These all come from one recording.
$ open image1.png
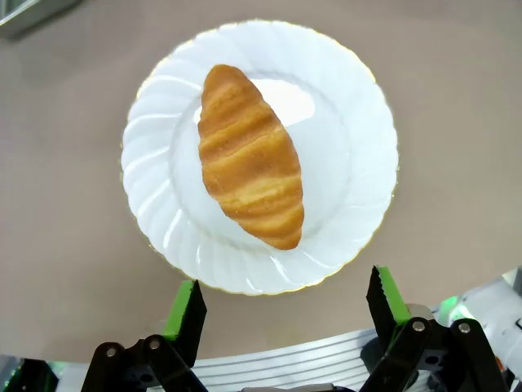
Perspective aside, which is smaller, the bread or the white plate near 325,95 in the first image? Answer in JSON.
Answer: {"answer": "bread"}
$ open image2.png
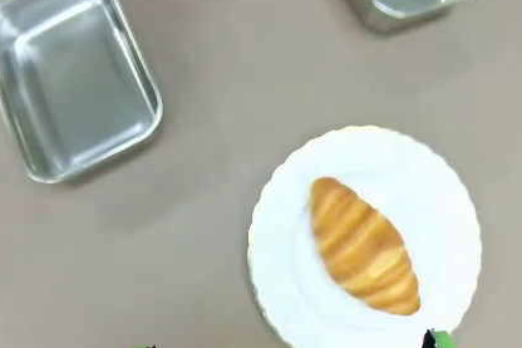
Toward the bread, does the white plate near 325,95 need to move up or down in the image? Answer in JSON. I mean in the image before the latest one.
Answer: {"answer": "down"}
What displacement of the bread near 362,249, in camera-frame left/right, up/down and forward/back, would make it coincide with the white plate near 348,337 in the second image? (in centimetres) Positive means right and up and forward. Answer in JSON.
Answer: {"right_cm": -0.4, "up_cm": -8.1, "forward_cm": 3.2}
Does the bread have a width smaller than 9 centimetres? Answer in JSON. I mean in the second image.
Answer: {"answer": true}
